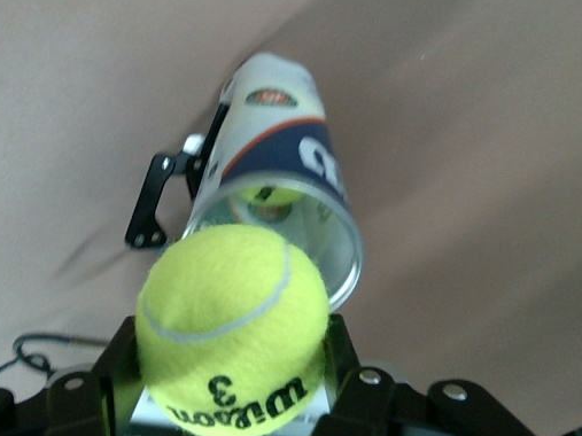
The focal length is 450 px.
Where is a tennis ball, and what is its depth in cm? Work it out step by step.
Pixel: (233, 302)
Edge pixels: (136, 325), (323, 340)
Size in the image = sqrt((323 - 136)**2 + (340 - 325)**2) = 188 px
Real size ~ 5.5 cm
Depth = focal length * real size / size in the image = 450 * 5.5 / 188 = 13.2 cm
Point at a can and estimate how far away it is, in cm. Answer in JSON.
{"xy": [272, 176], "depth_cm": 16.6}
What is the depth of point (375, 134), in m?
0.387
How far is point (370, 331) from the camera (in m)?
0.515
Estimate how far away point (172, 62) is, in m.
0.346
